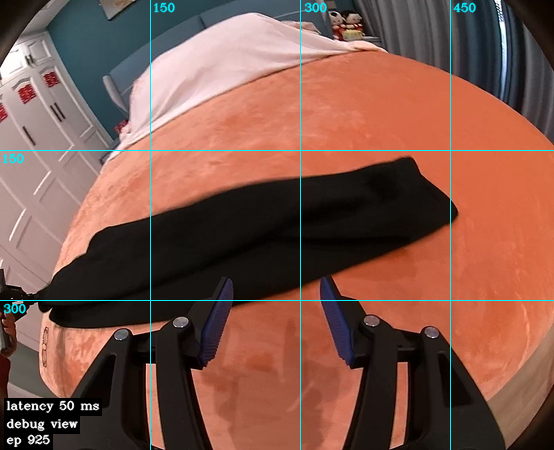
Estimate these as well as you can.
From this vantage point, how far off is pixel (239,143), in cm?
42.8
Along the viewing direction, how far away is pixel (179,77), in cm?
77.3
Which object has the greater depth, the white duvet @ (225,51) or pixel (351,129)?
white duvet @ (225,51)
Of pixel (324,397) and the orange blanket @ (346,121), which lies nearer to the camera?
pixel (324,397)
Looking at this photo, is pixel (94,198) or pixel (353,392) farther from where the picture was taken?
pixel (94,198)
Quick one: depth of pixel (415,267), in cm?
16.9
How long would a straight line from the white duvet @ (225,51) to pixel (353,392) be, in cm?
114.4
